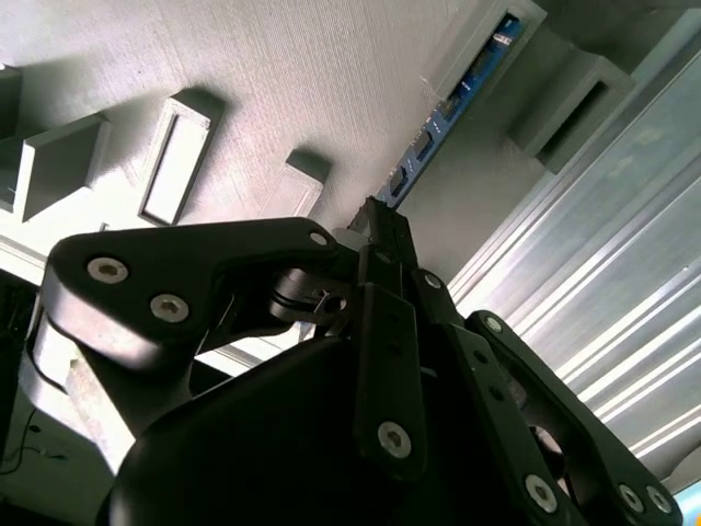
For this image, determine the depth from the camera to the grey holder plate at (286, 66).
Maybe 15.8cm.
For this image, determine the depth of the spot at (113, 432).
Maybe 6.6cm.
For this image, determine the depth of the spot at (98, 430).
Maybe 6.9cm.
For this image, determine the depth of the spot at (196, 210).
Maybe 19.2cm.
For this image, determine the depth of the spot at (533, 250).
Maybe 19.4cm.
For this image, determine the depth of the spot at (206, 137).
Maybe 16.5cm.
